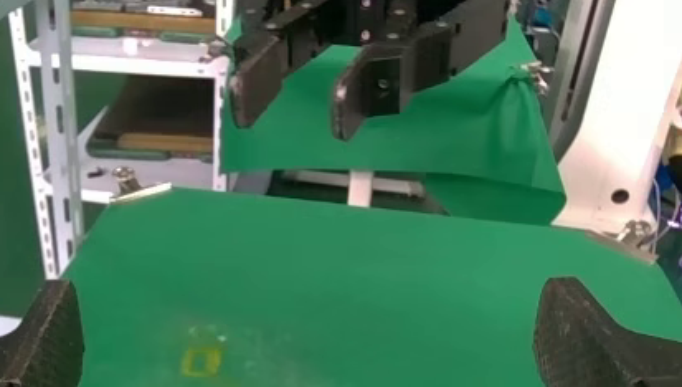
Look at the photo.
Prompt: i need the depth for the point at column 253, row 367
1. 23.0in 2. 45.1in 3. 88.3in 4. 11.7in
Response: 1.

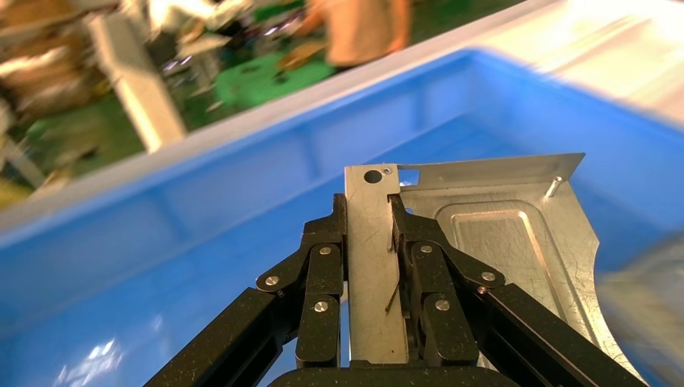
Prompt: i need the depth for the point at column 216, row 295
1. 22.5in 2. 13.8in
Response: 2.

